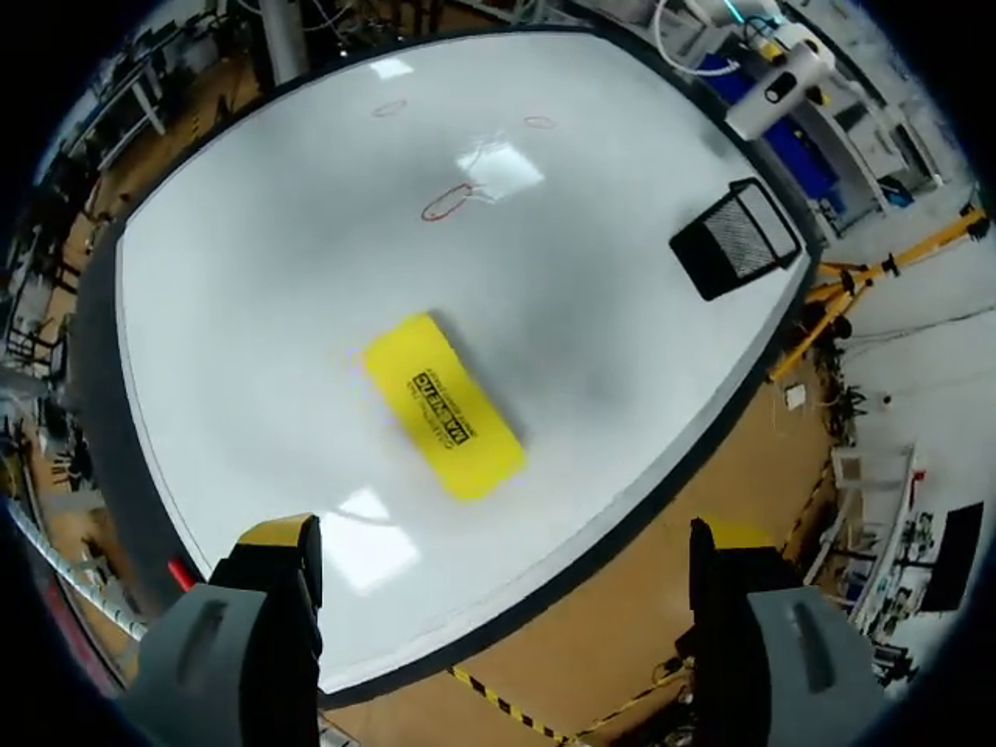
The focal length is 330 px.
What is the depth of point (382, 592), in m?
0.180
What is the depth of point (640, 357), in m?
0.241
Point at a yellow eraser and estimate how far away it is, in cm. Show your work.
Position in the image: (441, 405)
Edge pixels: (389, 332), (496, 485)
Size in pixels = √((496 - 389)² + (485 - 332)²) = 187 px
True size ≈ 10.8 cm
Depth = focal length · true size / size in pixels = 330 · 10.8 / 187 = 19.1 cm
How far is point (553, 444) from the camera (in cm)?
21.8
